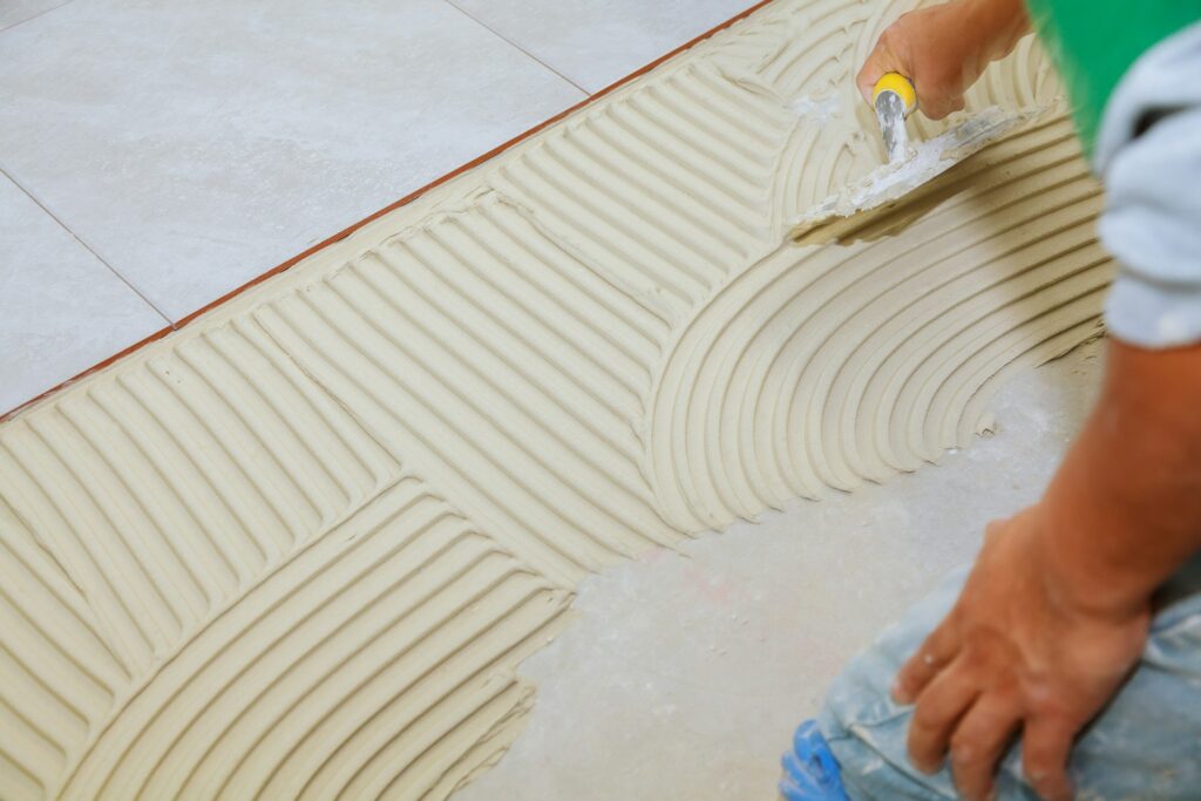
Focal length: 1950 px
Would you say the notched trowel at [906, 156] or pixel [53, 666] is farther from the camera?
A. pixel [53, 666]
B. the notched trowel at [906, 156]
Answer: B.
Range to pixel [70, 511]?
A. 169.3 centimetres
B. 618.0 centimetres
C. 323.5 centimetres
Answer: A.
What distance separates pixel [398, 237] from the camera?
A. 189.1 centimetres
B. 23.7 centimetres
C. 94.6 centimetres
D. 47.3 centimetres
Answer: A.
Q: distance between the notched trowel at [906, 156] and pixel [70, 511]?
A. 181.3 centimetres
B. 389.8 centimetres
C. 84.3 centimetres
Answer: C.
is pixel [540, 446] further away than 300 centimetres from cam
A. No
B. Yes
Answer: A.
